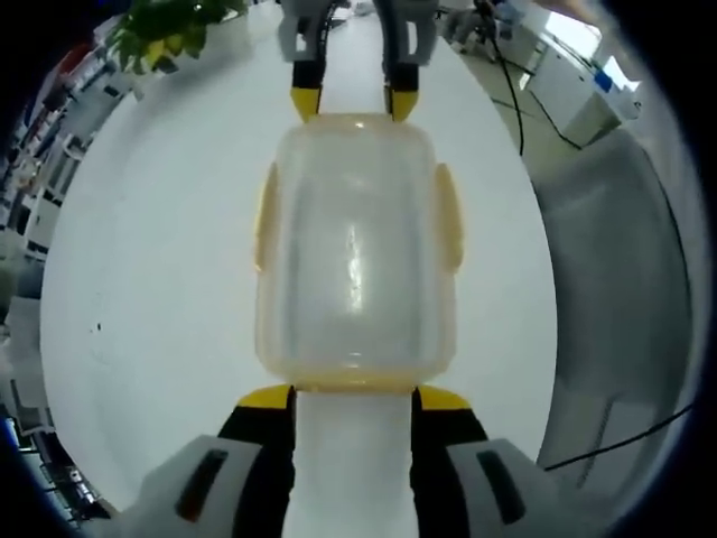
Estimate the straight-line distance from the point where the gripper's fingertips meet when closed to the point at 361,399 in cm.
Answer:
7.0

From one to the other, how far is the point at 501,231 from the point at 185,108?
0.540 meters

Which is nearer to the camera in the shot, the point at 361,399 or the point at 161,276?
the point at 361,399

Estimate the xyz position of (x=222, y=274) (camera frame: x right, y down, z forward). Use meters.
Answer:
(-0.123, -0.004, 0.198)

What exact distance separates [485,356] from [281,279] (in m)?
0.185

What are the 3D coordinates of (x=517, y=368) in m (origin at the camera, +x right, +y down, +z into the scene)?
(0.156, 0.086, 0.175)

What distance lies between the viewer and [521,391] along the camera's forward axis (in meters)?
0.169

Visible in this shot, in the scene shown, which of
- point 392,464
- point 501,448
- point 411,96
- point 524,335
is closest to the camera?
point 501,448

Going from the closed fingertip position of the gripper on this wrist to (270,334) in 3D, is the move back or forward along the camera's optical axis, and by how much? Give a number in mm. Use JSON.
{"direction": "forward", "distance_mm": 52}

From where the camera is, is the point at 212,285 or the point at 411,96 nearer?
the point at 411,96

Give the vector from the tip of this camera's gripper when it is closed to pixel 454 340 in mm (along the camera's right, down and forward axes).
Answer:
(87, 2, 58)

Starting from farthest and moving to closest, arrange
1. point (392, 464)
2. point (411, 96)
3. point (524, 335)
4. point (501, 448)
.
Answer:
point (524, 335)
point (392, 464)
point (411, 96)
point (501, 448)

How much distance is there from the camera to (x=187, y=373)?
177 millimetres

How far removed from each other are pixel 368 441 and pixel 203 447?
0.157 metres

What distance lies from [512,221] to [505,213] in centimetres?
1.1

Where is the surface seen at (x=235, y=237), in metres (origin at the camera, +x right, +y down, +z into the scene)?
(-0.113, -0.039, 0.205)

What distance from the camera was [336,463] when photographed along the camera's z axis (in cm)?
16.1

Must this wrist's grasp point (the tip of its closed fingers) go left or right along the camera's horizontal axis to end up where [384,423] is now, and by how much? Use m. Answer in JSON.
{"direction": "right", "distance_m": 0.028}

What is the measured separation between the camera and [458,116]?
0.788 feet

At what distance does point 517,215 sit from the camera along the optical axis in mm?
208

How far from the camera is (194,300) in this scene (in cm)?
19.2

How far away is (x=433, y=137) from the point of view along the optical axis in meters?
0.229

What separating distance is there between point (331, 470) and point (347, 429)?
1.90 inches

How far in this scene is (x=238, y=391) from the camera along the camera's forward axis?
175mm

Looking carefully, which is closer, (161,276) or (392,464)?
(392,464)

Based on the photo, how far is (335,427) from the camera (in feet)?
0.553

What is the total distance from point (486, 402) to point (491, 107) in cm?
40.0
